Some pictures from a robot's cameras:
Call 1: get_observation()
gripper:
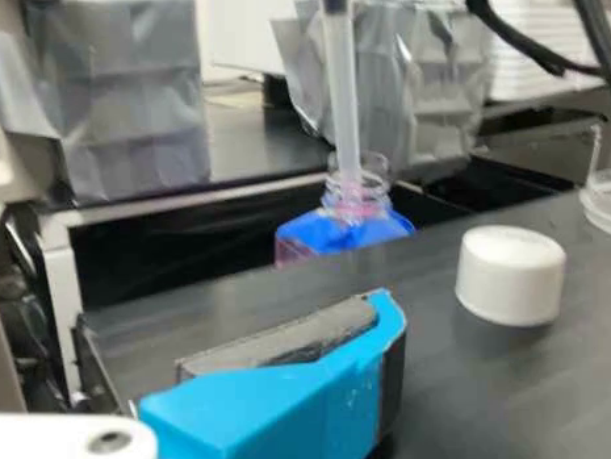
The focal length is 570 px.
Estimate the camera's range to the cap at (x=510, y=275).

21.7 centimeters.

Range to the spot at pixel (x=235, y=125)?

Somewhere near 57.4 centimeters.

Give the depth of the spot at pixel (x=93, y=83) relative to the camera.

32.2 centimeters.

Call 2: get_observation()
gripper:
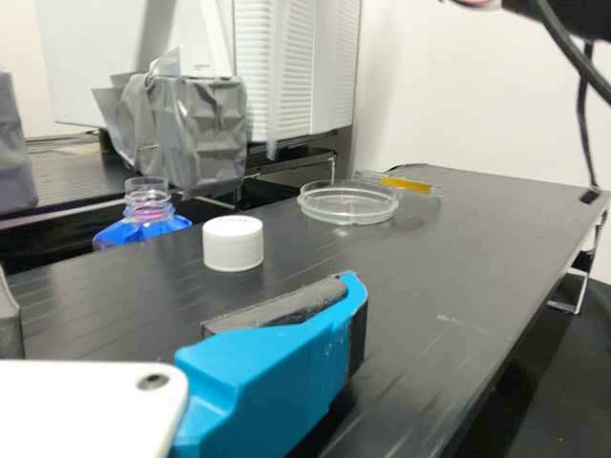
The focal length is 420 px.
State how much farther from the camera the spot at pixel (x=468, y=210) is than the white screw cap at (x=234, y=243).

Close to 14.9 centimeters.

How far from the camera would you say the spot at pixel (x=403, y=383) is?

It's 16.6 centimeters away.

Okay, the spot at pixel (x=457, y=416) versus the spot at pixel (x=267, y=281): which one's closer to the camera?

The spot at pixel (x=457, y=416) is nearer.

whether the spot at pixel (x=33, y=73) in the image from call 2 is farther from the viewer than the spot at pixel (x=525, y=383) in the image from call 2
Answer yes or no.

Yes

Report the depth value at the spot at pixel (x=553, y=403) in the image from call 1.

18.0 centimeters, roughly.

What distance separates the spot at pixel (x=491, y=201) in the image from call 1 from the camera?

Estimated at 77.0 centimeters.

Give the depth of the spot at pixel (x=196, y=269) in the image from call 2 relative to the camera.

26.7 centimeters.

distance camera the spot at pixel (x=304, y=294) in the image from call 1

24.6 centimeters from the camera.

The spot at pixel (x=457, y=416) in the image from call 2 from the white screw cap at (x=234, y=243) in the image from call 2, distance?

roughly 15.9 centimeters

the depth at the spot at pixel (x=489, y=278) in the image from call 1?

22.2 centimeters from the camera.

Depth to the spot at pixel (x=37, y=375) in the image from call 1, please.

Somewhere near 44.5 centimeters.

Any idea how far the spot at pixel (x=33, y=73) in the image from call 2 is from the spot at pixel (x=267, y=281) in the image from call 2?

It's about 100.9 centimeters.

